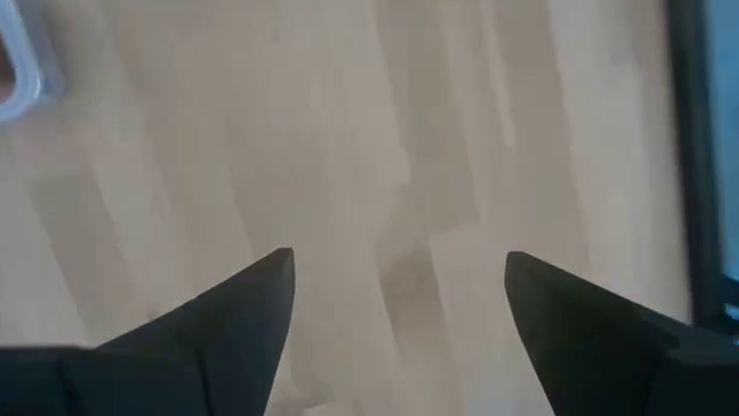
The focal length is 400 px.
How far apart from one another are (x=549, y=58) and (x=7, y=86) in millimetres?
400

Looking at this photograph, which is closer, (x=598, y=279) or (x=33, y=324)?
(x=33, y=324)

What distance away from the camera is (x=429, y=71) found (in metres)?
0.316

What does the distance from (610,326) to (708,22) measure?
1.312 feet

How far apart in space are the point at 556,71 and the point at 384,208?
186mm

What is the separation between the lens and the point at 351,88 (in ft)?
1.014

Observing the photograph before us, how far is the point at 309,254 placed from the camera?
0.324 metres

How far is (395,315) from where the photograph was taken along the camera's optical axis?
34.3cm

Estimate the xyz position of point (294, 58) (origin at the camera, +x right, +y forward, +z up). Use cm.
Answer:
(-5.7, 30.0, 11.4)

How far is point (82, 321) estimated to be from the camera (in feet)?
1.004

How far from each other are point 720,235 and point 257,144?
1.392ft

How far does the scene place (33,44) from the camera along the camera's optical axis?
273mm

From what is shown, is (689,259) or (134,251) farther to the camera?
(689,259)

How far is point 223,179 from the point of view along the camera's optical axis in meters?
0.305

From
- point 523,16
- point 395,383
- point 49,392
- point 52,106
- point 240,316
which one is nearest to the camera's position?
point 49,392

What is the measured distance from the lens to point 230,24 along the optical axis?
0.950 feet

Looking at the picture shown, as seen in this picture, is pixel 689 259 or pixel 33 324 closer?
pixel 33 324

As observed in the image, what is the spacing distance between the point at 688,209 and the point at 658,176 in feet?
0.146

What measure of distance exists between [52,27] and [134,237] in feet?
0.520

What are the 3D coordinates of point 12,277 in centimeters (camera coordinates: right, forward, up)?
(-27.2, 29.4, -5.3)

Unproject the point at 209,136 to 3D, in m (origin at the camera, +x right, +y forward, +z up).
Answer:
(-0.122, 0.299, 0.054)

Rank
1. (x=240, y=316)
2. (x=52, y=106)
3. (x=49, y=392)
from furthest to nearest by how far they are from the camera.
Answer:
(x=52, y=106) > (x=240, y=316) > (x=49, y=392)

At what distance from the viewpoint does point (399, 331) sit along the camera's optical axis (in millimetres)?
345
